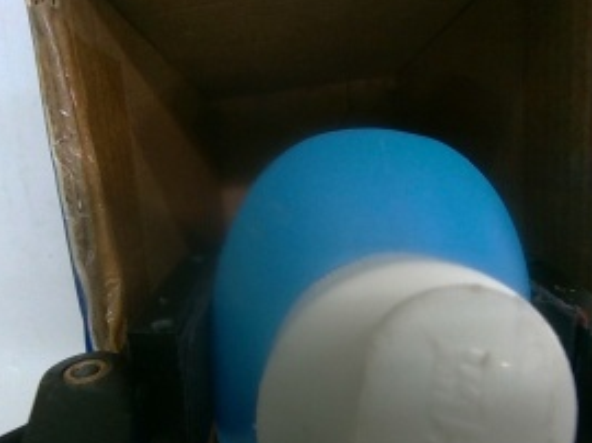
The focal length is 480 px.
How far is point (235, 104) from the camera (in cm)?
23.9
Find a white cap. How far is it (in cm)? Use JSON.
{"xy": [415, 406], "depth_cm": 5.6}
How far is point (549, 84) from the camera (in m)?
0.100
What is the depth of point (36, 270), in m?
0.253
